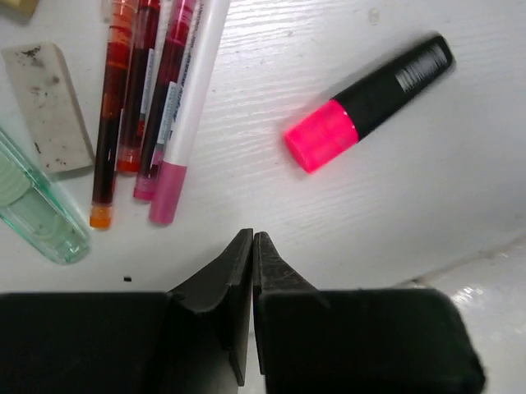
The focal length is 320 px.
Question: Before I do anything, I need to know how wide the pink cap at pixel (x=327, y=133) is.
Answer: 3.5 centimeters

Question: Give me the depth of the grey eraser at pixel (x=35, y=66).
Answer: 13.7 centimeters

Question: How far back from the lens is the orange cap at pixel (x=101, y=213)?
Answer: 15.9 centimeters

